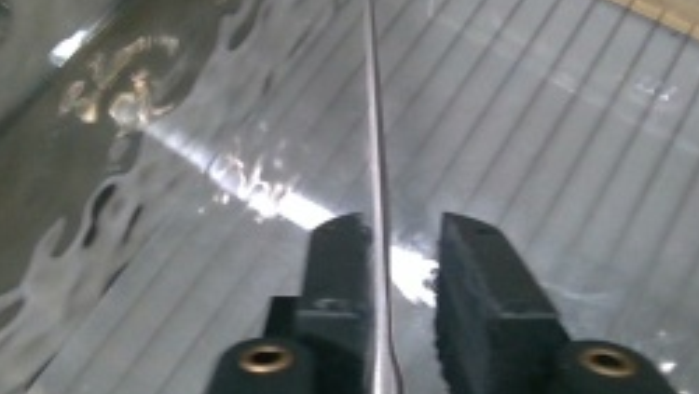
From where the camera stands, is the spot at (1, 85) or the thin metal utensil at (373, 93) closer?
[1] the thin metal utensil at (373, 93)
[2] the spot at (1, 85)
=> [2] the spot at (1, 85)
What distance is the spot at (415, 54) from the camera at?
[1] 5.1 centimeters
[2] 19.4 centimeters
[3] 38.1 centimeters
[4] 9.9 centimeters
=> [2] 19.4 centimeters
Of the spot at (485, 96) and the spot at (76, 68), which has the smaller depth?
[1] the spot at (485, 96)
[2] the spot at (76, 68)
=> [2] the spot at (76, 68)
Estimate the camera's range to the spot at (613, 275).
[1] 32.4 centimeters
[2] 16.7 centimeters
=> [2] 16.7 centimeters
From the camera, how far is the spot at (496, 118)?
[1] 18.6 centimeters
[2] 10.2 centimeters
[3] 5.6 centimeters
=> [1] 18.6 centimeters
The spot at (546, 205) — depth?
[1] 17.5 centimeters
[2] 8.2 centimeters
=> [1] 17.5 centimeters
